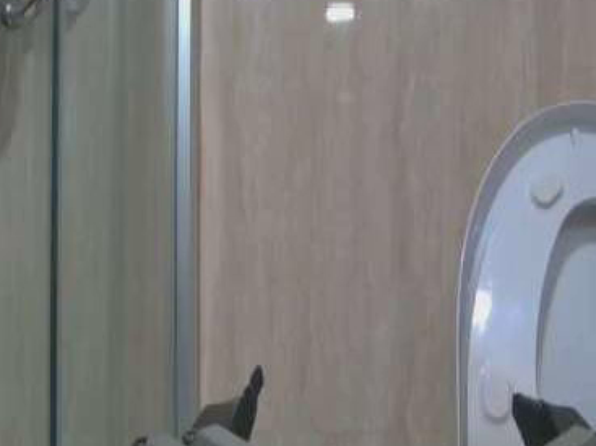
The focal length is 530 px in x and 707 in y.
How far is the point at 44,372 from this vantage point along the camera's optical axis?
1.757 feet

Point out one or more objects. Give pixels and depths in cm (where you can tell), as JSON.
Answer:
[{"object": "raised toilet lid", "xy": [525, 171], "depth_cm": 65.8}, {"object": "glass shower door", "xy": [70, 237]}]

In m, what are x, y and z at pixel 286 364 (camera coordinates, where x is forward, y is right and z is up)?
(0.920, -0.019, -0.184)

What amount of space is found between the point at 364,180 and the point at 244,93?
0.802ft

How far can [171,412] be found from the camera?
90.6 centimetres

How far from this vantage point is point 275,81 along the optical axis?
958 millimetres

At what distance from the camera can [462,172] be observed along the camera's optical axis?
91.4cm

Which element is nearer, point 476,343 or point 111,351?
point 476,343

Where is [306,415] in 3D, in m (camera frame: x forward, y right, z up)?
(0.908, 0.014, -0.250)

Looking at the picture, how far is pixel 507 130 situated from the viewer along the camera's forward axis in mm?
910

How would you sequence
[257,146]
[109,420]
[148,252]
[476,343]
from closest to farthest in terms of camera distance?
[476,343] → [109,420] → [148,252] → [257,146]

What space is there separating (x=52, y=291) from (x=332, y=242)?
19.13 inches

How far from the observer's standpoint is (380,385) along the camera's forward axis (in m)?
0.90

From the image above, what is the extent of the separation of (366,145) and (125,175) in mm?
400

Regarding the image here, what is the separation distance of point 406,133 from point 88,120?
51.8 centimetres

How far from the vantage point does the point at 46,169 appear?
55.8 centimetres

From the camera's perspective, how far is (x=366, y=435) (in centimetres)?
89.5

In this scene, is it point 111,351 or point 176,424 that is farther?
point 176,424
